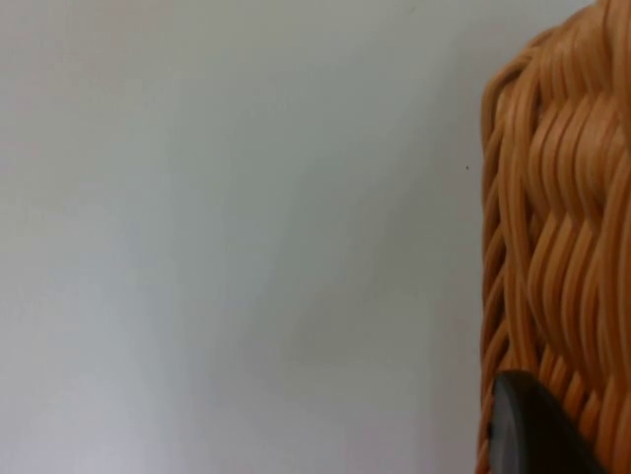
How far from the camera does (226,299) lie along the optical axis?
9.93 inches

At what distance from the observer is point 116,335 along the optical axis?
9.23 inches

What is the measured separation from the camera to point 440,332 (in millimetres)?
300

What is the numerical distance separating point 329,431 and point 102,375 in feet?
0.342

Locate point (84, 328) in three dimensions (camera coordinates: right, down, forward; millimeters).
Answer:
(-89, 30, 229)

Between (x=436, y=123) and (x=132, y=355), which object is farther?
(x=436, y=123)

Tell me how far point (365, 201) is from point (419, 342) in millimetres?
75

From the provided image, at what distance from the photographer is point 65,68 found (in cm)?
22.1

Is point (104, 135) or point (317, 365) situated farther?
point (317, 365)

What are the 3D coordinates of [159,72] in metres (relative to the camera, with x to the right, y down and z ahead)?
(-0.062, -0.068, 0.235)

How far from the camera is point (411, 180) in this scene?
28.7 centimetres

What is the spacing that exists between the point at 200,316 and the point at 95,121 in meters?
0.085

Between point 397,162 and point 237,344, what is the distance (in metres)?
0.111

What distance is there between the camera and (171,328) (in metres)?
0.243

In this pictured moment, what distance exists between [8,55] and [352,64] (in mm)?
137

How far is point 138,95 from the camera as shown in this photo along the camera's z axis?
0.233m

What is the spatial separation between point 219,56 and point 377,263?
11.4cm

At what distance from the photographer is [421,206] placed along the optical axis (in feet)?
0.954

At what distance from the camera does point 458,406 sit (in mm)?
308

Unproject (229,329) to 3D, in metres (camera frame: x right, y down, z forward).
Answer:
(-0.038, 0.034, 0.254)
